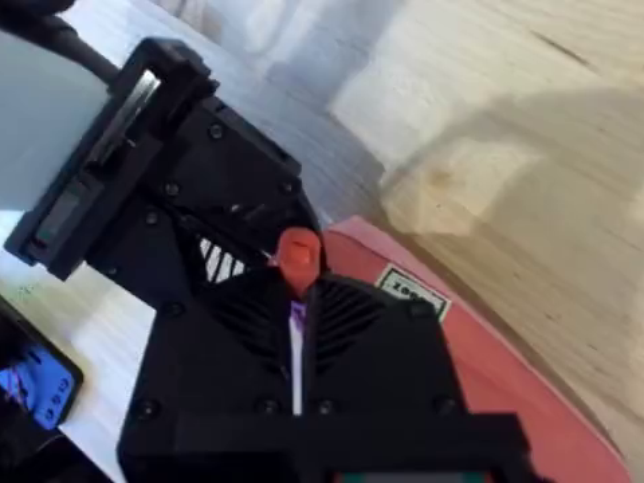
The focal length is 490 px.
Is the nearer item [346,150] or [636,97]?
[636,97]

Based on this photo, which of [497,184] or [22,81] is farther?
[497,184]

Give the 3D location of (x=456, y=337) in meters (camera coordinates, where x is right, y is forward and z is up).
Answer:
(0.063, 0.236, -0.045)

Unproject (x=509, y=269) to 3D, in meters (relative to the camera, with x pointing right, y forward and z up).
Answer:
(0.103, 0.278, -0.015)

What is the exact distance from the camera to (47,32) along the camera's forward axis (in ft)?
0.537

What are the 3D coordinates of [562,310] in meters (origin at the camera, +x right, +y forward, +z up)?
(0.129, 0.273, -0.037)

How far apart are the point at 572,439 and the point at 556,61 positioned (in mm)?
183

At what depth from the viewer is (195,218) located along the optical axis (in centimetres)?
19.7

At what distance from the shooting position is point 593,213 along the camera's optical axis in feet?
0.851

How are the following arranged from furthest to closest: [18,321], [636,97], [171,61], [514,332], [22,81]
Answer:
[18,321] > [514,332] > [636,97] > [171,61] > [22,81]

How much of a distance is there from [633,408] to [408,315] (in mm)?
197

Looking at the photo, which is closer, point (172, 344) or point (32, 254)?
point (172, 344)

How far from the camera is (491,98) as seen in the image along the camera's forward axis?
26.4 cm

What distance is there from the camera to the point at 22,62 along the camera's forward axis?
0.131m

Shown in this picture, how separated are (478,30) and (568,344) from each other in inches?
6.89

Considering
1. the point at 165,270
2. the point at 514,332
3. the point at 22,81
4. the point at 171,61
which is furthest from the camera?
the point at 514,332

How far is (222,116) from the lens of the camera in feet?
0.589

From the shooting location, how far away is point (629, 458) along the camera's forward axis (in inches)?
10.88

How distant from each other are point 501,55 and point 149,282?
0.208 m

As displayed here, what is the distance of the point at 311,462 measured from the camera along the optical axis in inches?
3.85

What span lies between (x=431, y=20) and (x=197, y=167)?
162mm

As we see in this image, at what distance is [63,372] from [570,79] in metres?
0.414

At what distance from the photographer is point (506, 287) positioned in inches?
11.04
